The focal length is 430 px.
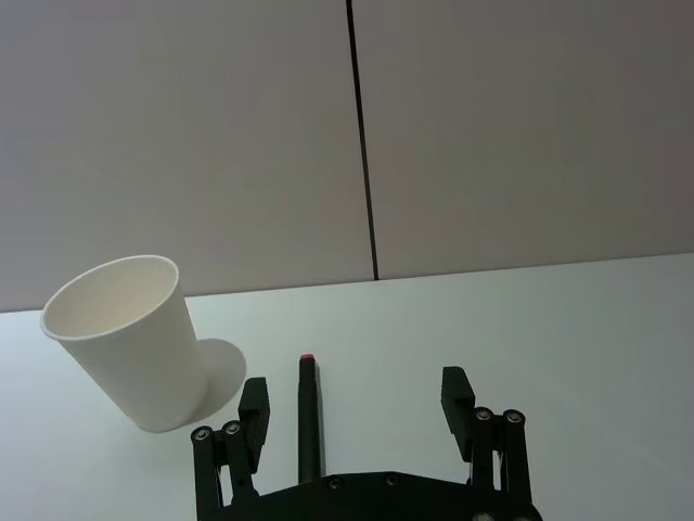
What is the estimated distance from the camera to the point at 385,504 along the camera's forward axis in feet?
0.334

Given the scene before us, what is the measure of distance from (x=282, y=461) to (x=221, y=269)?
20.3cm

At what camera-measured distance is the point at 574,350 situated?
1.071 ft

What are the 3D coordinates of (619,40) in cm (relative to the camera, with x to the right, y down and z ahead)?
(19.1, -15.3, 29.4)

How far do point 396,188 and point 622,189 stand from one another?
0.638ft

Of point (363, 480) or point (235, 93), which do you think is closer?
point (363, 480)

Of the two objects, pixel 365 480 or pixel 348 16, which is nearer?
pixel 365 480

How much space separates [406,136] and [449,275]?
0.141m

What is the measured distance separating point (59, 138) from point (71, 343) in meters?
0.195

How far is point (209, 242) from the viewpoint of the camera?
16.01 inches

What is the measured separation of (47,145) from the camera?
1.155 feet

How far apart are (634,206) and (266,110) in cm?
32.7

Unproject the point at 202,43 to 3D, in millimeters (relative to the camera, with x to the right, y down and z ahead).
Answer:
(-101, -155, 302)

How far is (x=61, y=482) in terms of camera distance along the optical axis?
29.8 cm

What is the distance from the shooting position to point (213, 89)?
32.1 centimetres

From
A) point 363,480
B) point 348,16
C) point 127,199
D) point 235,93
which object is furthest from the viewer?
point 127,199

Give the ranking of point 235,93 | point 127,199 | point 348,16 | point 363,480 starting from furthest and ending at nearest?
point 127,199 > point 235,93 > point 348,16 > point 363,480

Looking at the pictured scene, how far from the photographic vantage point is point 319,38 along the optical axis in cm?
29.8

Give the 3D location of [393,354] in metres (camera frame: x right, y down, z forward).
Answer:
(0.039, 0.076, 0.346)

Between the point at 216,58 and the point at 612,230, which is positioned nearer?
the point at 216,58

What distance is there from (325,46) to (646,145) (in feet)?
0.871

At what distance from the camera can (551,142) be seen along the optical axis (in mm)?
340

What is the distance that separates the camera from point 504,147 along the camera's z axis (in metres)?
0.344
